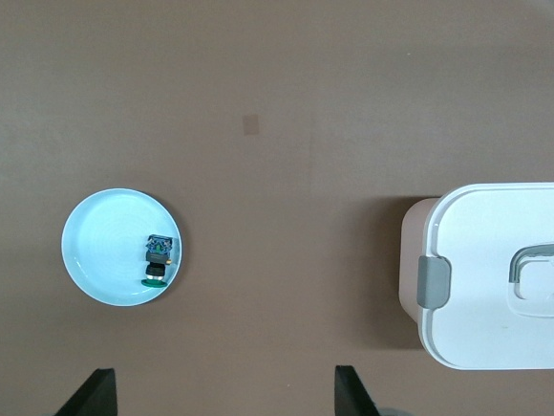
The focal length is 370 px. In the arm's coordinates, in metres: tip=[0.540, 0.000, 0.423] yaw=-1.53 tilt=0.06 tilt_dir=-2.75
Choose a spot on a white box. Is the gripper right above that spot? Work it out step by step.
White box: at (486, 276)
Going straight down, the gripper lands at: (239, 235)
Gap right in the image ≈ 0.299 m
Gap up in the image ≈ -0.034 m
Image right, in the arm's axes = (cos(yaw), sin(yaw)) = (cos(-1.53), sin(-1.53)) = (0.041, -0.999)
Image up, in the arm's axes = (-sin(yaw), cos(yaw)) = (0.999, 0.041)
Move = gap right * image right + gap up * image up = 0.299 * (0.041, -0.999) + (-0.034) * (0.999, 0.041) = (-0.022, -0.300) m
New position = tip + move = (0.540, 0.000) + (-0.022, -0.300) = (0.518, -0.300) m
Distance to move = sqrt((-0.022)^2 + (-0.300)^2) = 0.301 m
Lined up (within 0.02 m)? 0.301 >= 0.02, so no
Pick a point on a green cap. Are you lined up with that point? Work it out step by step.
Green cap: at (159, 259)
Going straight down, the gripper lands at: (239, 235)
Gap right in the image ≈ -0.123 m
Gap up in the image ≈ -0.031 m
Image right, in the arm's axes = (cos(yaw), sin(yaw)) = (cos(-1.53), sin(-1.53)) = (0.041, -0.999)
Image up, in the arm's axes = (-sin(yaw), cos(yaw)) = (0.999, 0.041)
Move = gap right * image right + gap up * image up = -0.123 * (0.041, -0.999) + (-0.031) * (0.999, 0.041) = (-0.036, 0.122) m
New position = tip + move = (0.540, 0.000) + (-0.036, 0.122) = (0.504, 0.122) m
Distance to move = sqrt((-0.036)^2 + 0.122^2) = 0.127 m
Lined up (within 0.02 m)? 0.127 >= 0.02, so no
